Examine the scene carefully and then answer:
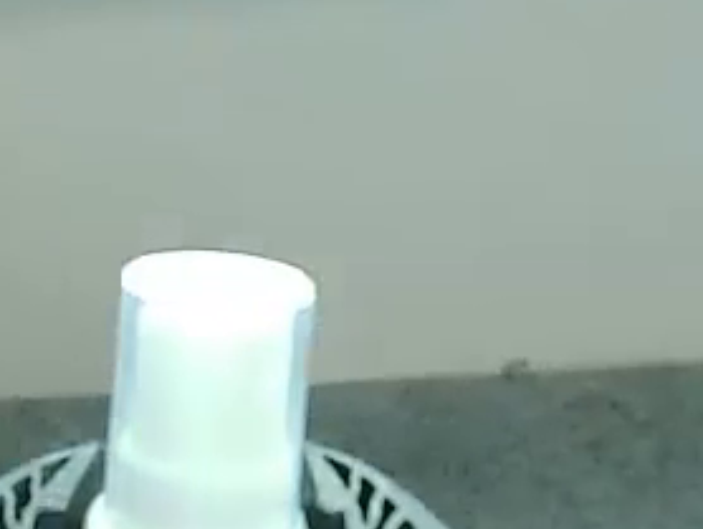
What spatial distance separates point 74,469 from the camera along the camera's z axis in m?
0.123

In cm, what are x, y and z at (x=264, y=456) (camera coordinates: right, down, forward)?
(-0.9, 1.9, 11.4)

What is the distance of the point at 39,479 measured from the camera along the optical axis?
121mm

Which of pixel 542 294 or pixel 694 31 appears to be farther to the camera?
pixel 542 294

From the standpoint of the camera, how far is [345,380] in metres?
0.582

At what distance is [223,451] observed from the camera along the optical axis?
11.2cm

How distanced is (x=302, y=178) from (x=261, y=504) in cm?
41.4

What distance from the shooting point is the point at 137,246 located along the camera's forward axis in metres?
0.549

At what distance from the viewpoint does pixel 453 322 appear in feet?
1.833

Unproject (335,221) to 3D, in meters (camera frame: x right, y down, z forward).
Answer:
(-0.008, -0.020, 0.534)

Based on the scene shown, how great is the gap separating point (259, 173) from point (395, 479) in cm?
15.2

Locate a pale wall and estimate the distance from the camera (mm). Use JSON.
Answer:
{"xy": [175, 105], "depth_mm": 508}

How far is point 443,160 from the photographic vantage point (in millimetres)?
512

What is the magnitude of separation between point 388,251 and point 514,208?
0.062 m

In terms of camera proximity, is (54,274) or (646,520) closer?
(646,520)

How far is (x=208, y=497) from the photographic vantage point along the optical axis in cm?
11.2

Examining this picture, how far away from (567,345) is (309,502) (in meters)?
0.451

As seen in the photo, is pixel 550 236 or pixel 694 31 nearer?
pixel 694 31
